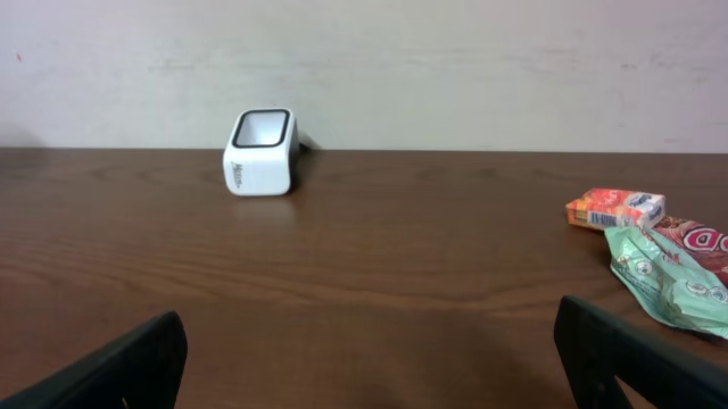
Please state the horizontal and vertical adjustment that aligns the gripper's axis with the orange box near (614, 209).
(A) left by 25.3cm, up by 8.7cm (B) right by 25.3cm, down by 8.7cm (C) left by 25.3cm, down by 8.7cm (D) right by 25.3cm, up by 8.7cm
(B) right by 25.3cm, down by 8.7cm
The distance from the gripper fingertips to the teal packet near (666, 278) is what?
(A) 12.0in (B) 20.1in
(A) 12.0in
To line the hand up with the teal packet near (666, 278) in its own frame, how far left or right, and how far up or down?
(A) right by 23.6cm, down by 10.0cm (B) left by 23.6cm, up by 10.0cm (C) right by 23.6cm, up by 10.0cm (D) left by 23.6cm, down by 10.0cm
(A) right by 23.6cm, down by 10.0cm
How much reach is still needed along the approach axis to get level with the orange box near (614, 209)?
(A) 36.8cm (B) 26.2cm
(B) 26.2cm
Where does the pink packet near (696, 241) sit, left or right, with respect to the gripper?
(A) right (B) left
(A) right
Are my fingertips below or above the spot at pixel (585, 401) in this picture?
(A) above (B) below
(A) above
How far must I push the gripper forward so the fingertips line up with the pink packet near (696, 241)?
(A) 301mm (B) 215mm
(B) 215mm
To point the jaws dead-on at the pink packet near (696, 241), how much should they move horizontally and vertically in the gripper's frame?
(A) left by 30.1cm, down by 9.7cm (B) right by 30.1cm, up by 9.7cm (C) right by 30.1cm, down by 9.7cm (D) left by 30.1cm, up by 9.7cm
(C) right by 30.1cm, down by 9.7cm
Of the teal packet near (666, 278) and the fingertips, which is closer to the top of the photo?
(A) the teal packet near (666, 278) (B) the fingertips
(A) the teal packet near (666, 278)
